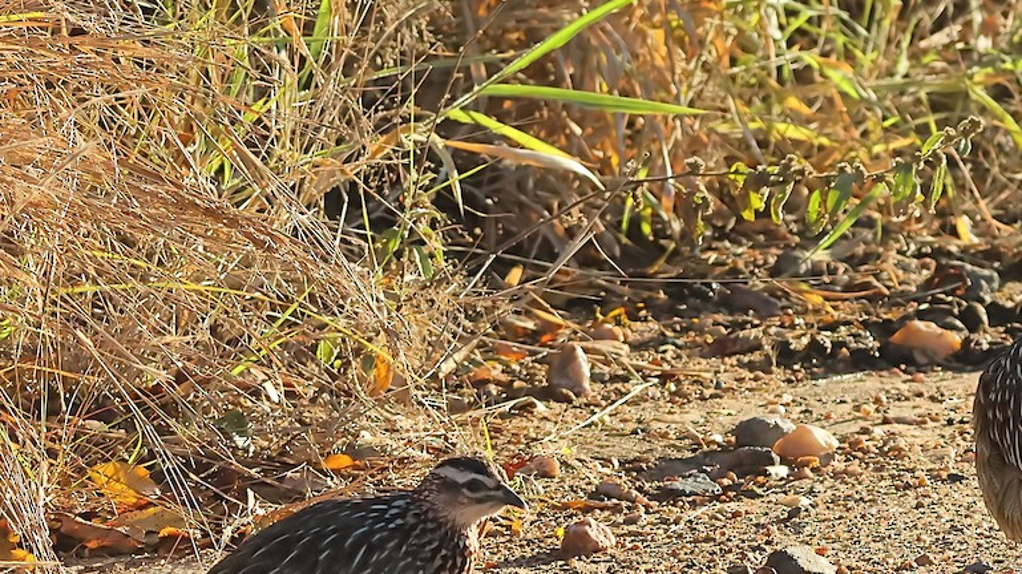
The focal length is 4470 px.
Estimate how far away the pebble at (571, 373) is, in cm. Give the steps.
Edges: (569, 342), (569, 397)
Actual size ≈ 21.7 cm
Apparent size = 397 - 342 = 55 px
Depth = focal length · actual size / apparent size = 4470 · 21.7 / 55 = 1763.6 cm
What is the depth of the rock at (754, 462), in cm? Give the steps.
Edges: (721, 463), (779, 459)
Actual size ≈ 21.0 cm
Apparent size = √((779 - 721)² + (463 - 459)²) = 58 px
Depth = focal length · actual size / apparent size = 4470 · 21.0 / 58 = 1618.4 cm
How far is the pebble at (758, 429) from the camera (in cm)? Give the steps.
Edges: (731, 429), (793, 429)
Actual size ≈ 22.7 cm
Apparent size = 793 - 731 = 62 px
Depth = focal length · actual size / apparent size = 4470 · 22.7 / 62 = 1636.6 cm
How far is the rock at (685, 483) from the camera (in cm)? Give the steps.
Edges: (656, 489), (721, 487)
Actual size ≈ 22.8 cm
Apparent size = √((721 - 656)² + (489 - 487)²) = 65 px
Depth = focal length · actual size / apparent size = 4470 · 22.8 / 65 = 1567.9 cm
